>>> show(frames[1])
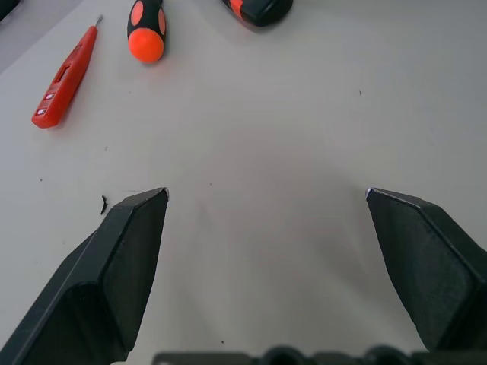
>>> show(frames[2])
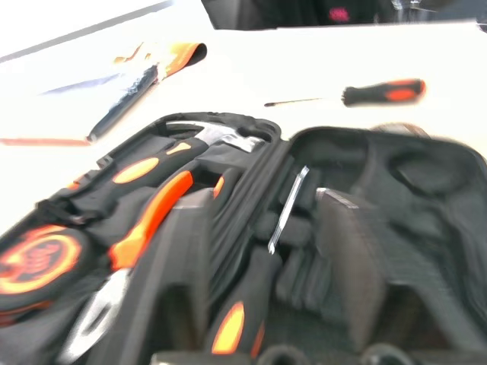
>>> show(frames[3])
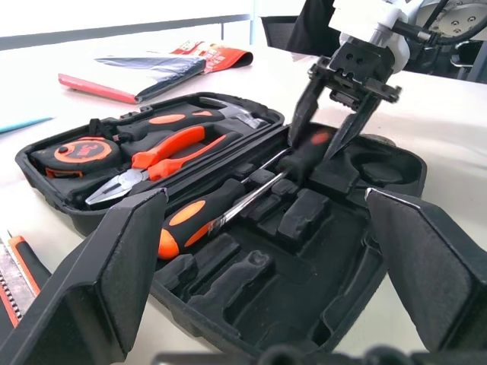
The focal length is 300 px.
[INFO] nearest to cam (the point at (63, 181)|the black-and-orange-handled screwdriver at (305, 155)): the point at (63, 181)
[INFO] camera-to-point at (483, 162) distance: 32.8 centimetres
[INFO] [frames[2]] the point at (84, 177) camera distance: 24.0 centimetres
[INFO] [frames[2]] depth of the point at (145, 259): 7.1 centimetres
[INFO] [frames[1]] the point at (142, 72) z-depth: 20.2 centimetres
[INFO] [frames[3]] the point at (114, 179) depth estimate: 23.0 centimetres
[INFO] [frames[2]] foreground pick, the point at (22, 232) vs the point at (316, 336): the point at (316, 336)
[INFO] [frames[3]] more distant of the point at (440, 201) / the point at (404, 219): the point at (440, 201)
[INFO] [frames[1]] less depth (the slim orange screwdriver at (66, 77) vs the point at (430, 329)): the point at (430, 329)
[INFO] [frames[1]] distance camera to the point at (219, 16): 19.6 centimetres
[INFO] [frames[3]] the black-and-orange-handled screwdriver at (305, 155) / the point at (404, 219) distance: 18.7 centimetres
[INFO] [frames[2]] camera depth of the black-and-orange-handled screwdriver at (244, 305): 14.1 centimetres
